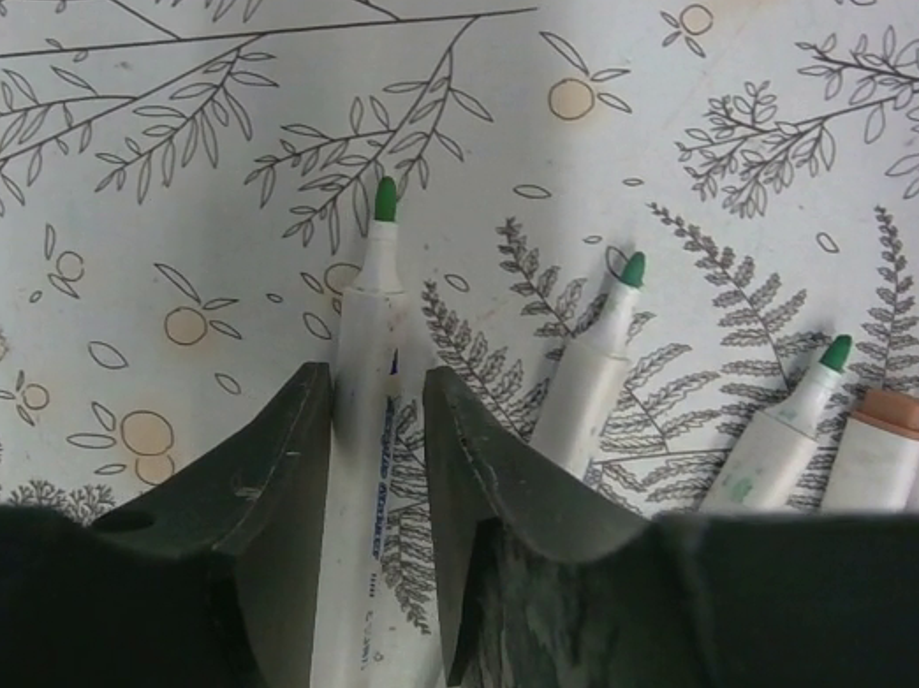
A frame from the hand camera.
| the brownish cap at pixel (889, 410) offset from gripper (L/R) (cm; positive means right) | 9.6 |
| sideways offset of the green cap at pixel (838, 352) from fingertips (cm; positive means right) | 8.6 |
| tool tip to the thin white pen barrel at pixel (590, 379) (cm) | 4.1 |
